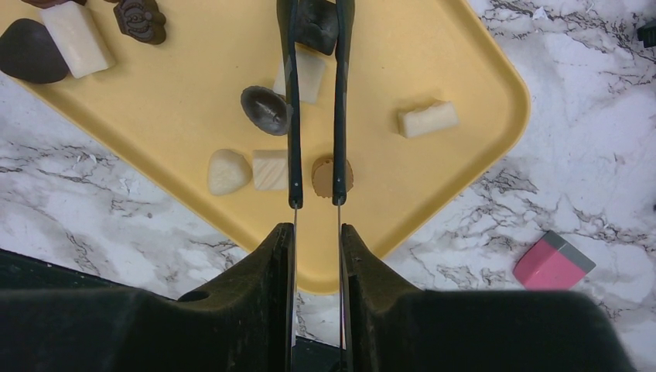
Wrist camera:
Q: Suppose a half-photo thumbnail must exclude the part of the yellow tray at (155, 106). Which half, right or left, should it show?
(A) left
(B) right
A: B
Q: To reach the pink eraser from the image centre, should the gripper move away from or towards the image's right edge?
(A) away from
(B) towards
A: B
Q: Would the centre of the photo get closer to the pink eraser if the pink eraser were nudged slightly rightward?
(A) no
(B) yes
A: A
